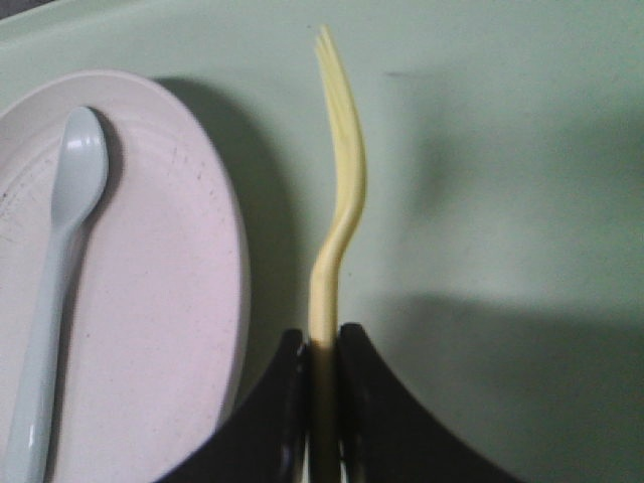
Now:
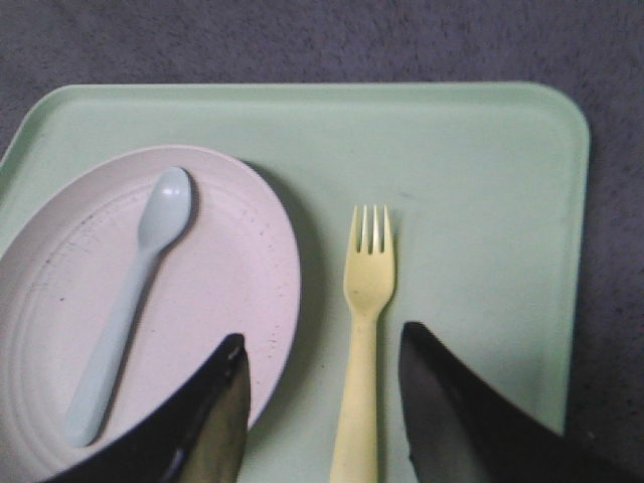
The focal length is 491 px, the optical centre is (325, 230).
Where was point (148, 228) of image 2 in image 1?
[66, 198]
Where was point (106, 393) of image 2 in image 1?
[43, 426]
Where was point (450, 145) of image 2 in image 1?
out of view
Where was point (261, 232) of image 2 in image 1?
[199, 176]
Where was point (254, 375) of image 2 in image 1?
[212, 386]
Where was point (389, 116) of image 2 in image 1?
out of view
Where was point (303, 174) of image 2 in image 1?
[244, 78]
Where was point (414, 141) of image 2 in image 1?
out of view
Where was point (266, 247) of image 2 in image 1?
[208, 195]
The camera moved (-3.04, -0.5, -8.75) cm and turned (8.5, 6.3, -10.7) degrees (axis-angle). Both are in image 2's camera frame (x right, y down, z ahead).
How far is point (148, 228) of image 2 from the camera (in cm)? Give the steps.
In image 1: (66, 198)
Lens distortion: small
Corrected for the turn = (66, 198) rotated by (-8.5, -6.3, 10.7) degrees = (-1, 215)
Disparity in x = -1 - 148 = -149 px
Pixels from centre = -1 - 325 = -326 px
Depth = (focal length · move right - pixels from centre · move ahead) / disparity = (491 · (-3.04) - (-326) · (-8.75)) / (-149) = (-1492.64 - 2852.5) / (-149) = -4345.14 / (-149) = 29.2 cm
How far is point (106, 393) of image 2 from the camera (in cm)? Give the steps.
In image 1: (43, 426)
Lens distortion: small
Corrected for the turn = (43, 426) rotated by (-8.5, -6.3, 10.7) degrees = (-102, 465)
Disparity in x = -102 - 106 = -208 px
Pixels from centre = -102 - 325 = -427 px
Depth = (focal length · move right - pixels from centre · move ahead) / disparity = (491 · (-3.04) - (-427) · (-8.75)) / (-208) = (-1492.64 - 3736.25) / (-208) = -5228.89 / (-208) = 25.1 cm
